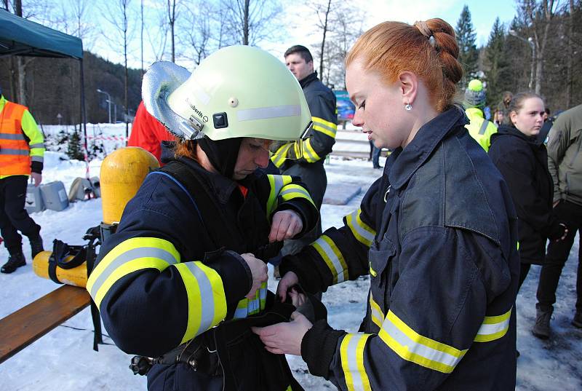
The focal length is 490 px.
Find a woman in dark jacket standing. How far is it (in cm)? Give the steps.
Location: (528, 178)
Edge pixels: (518, 94), (538, 263)
Span in pixels = √((538 − 518)² + (263 − 94)²) = 170 px
Actual span ≈ 81.5 cm
Distance = focal length × actual span ÷ span in pixels = 490 × 81.5 ÷ 170 = 234.9 cm
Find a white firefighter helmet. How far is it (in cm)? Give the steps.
Location: (228, 97)
Edge pixels: (142, 91), (306, 103)
Span in pixels = √((306 − 142)² + (103 − 91)²) = 164 px
Actual span ≈ 40.8 cm
Distance = focal length × actual span ÷ span in pixels = 490 × 40.8 ÷ 164 = 121.9 cm
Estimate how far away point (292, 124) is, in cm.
123.5
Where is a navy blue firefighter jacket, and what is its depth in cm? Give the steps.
Location: (188, 260)
Edge pixels: (105, 325), (290, 177)
Span in pixels = √((290 − 105)² + (325 − 177)²) = 237 px
Actual span ≈ 50.5 cm
Distance = focal length × actual span ÷ span in pixels = 490 × 50.5 ÷ 237 = 104.4 cm
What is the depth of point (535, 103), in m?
2.404
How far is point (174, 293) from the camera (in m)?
0.976
